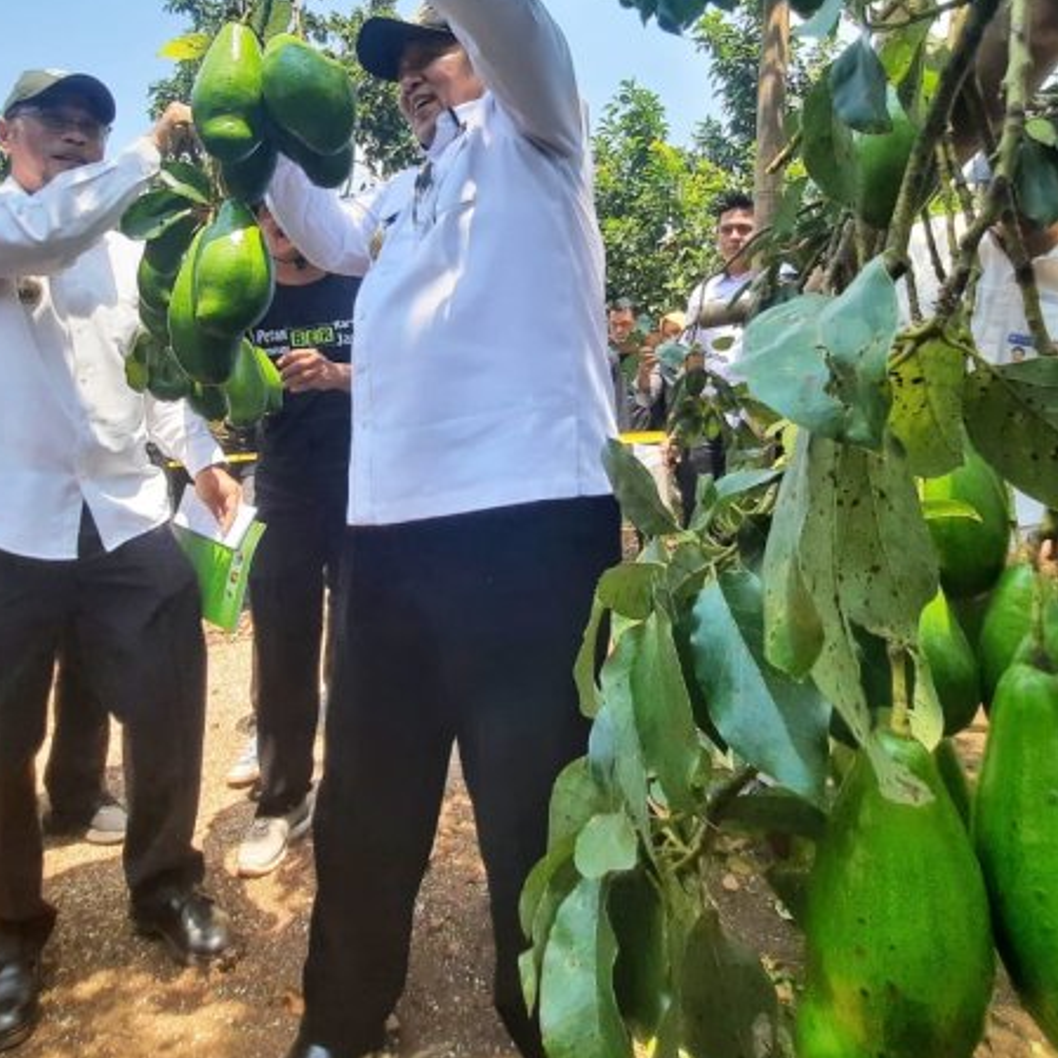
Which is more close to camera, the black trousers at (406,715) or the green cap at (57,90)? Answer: The black trousers is nearer.
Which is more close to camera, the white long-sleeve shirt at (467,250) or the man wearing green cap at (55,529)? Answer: The white long-sleeve shirt is nearer.
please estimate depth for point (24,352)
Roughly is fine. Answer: Looks like 221 cm.
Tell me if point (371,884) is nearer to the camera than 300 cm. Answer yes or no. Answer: Yes.
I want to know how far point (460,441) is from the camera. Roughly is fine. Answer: Close to 167 cm.
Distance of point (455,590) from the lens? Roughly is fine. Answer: Around 166 cm.
